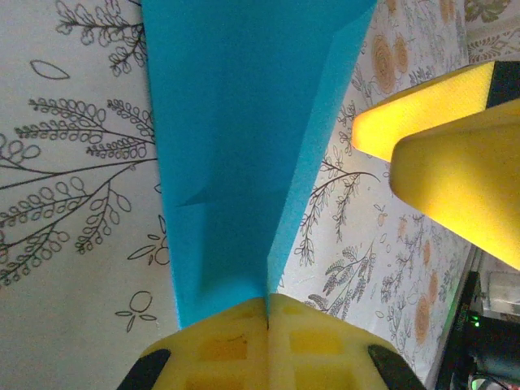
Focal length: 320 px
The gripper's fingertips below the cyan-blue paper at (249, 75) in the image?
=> Yes
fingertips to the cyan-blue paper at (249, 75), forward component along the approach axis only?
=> 2.8 centimeters
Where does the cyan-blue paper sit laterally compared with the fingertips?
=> Left by 0.6 centimeters
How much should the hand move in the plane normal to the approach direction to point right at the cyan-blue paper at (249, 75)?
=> Left by 0.6 centimeters; up by 6.3 centimeters
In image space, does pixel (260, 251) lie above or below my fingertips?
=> Above
